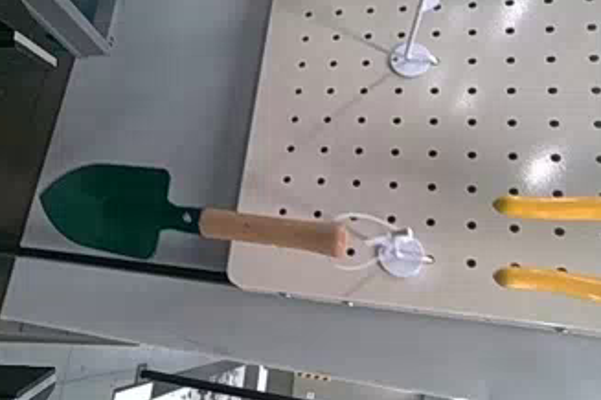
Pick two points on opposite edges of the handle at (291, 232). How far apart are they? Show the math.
Actual size ≈ 8.8 cm
Endpoints: (201, 220), (347, 241)
Size in the image = √((347 - 201)² + (241 - 220)²) = 148 px
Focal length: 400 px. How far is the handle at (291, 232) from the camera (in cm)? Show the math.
Distance from the camera = focal length × actual size / size in the image = 400 × 8.8 / 148 = 23.8 cm
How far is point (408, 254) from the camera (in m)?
0.299
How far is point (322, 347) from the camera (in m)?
0.331
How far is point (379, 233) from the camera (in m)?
0.310
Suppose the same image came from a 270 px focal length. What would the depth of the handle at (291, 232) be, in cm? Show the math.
Distance from the camera = focal length × actual size / size in the image = 270 × 8.8 / 148 = 16.1 cm
